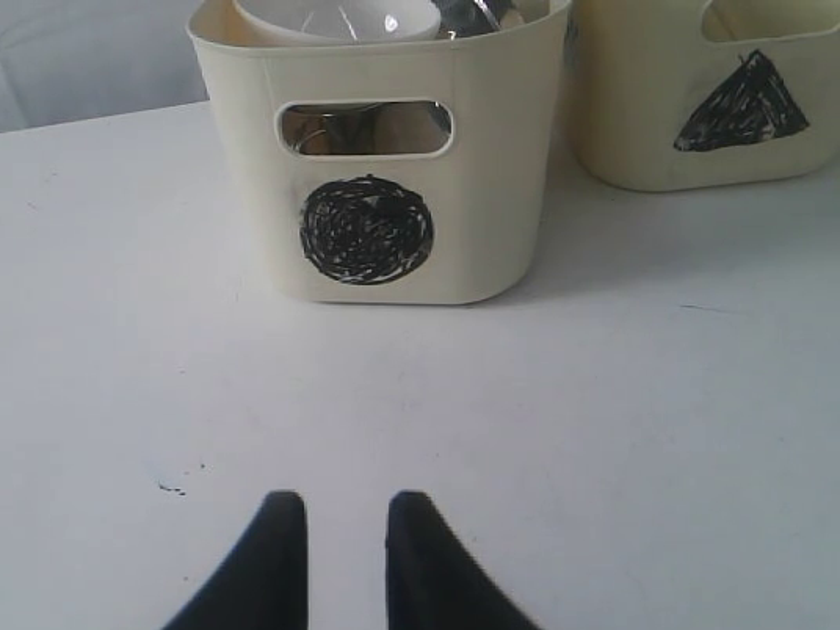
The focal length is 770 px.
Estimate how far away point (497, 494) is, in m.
0.331
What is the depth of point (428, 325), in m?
0.429
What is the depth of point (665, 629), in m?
0.275
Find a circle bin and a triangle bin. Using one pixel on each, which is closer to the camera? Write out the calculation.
Circle bin: at (370, 235), depth ≈ 40.0 cm
Triangle bin: at (746, 110), depth ≈ 45.8 cm
Comparison: 40.0 < 45.8
Answer: circle bin
